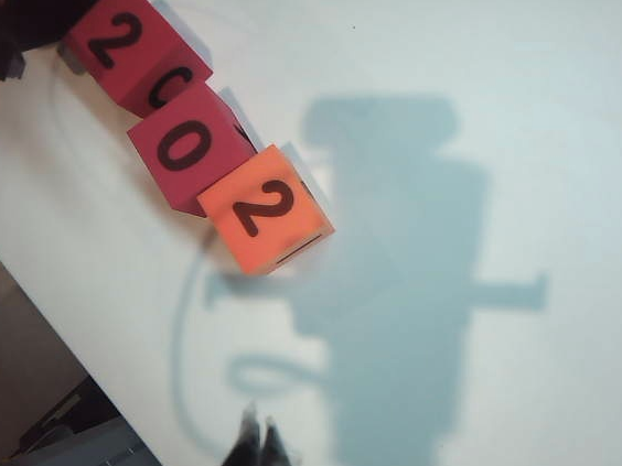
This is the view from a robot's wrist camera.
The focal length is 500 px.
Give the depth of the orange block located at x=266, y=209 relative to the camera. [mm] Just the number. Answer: 258
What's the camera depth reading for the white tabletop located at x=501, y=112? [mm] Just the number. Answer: 292
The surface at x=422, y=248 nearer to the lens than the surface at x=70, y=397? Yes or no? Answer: yes
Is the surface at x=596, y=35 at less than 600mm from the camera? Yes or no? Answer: yes
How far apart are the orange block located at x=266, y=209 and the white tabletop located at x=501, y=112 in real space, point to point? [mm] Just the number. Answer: 149
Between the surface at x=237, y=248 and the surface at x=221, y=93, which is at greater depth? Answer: surface at x=221, y=93
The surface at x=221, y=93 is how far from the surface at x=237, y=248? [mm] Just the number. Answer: 116
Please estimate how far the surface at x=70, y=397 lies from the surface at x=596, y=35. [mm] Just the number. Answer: 1051
